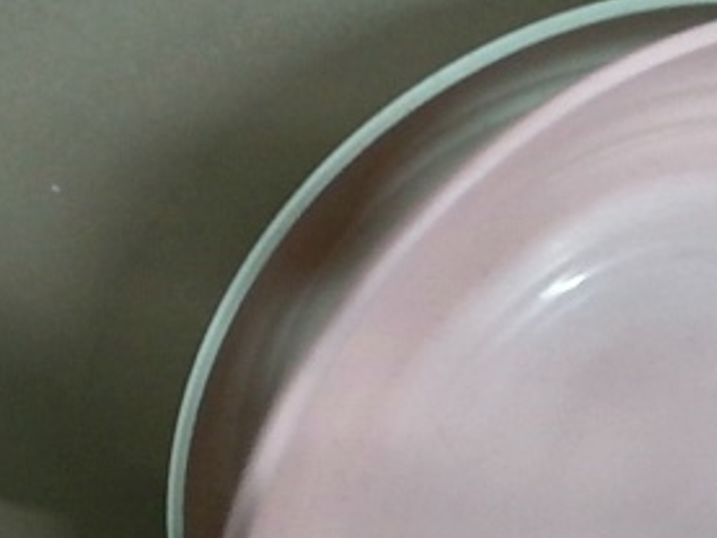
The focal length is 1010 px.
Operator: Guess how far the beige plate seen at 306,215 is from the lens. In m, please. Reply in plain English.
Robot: Roughly 0.161 m from the viewpoint.
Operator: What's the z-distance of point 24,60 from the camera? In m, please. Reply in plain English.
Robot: That's 0.174 m.
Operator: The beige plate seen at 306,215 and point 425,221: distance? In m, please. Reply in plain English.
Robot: roughly 0.023 m
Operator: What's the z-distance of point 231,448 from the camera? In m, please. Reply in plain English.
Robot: About 0.167 m.
